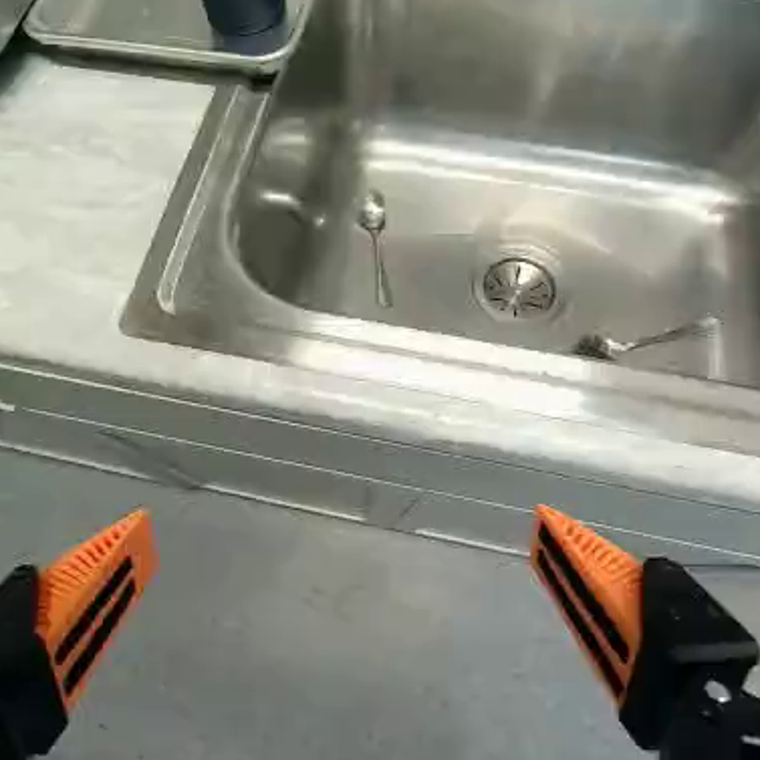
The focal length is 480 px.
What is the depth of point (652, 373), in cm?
30.0
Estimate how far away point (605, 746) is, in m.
1.00
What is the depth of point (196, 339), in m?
0.32
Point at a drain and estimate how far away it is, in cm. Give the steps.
Location: (515, 289)
Edge pixels: (476, 289), (555, 289)
Size in the image = 555 - 476 = 79 px
Actual size: about 9.5 cm
Depth = focal length * actual size / size in the image = 480 * 9.5 / 79 = 57.7 cm
